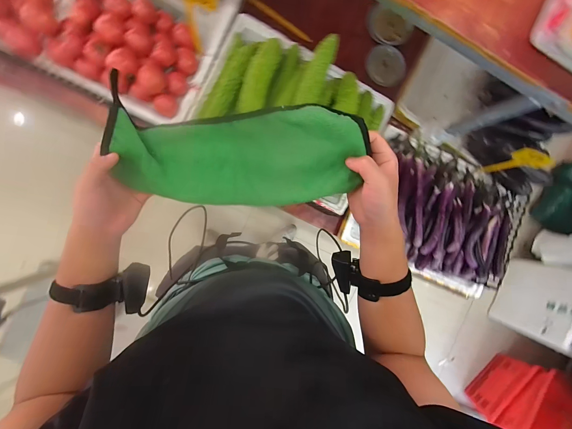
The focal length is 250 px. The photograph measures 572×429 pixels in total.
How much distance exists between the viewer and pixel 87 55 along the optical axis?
2.288 feet

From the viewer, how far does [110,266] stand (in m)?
0.355

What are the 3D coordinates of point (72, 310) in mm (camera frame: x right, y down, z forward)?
(-276, 124, 328)

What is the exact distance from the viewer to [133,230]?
3.842 ft

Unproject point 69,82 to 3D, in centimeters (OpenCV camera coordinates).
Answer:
(-61.0, -37.2, 71.5)

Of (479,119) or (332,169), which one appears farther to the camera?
(479,119)

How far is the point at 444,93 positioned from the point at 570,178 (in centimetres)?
131.7

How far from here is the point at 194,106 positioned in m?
0.807

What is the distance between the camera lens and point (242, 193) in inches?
14.39

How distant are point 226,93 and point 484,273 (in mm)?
1041

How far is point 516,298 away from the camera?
161.1cm

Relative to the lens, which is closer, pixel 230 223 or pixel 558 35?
pixel 558 35

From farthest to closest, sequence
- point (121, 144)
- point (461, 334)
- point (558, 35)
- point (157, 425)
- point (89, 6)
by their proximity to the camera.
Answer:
point (461, 334), point (89, 6), point (558, 35), point (121, 144), point (157, 425)

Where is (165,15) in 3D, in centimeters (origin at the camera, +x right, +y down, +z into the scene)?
(-36.7, -60.7, 77.3)

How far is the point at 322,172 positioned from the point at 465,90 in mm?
997

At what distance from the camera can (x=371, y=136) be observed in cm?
31.4

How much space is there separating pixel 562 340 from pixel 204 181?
2039 millimetres

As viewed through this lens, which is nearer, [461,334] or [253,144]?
[253,144]

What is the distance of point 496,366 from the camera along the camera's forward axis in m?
1.664

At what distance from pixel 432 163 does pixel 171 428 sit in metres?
0.985

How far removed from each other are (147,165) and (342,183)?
26.2 cm

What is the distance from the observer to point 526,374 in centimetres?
151.0

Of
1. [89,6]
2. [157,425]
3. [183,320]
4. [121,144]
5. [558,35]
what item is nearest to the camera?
[157,425]
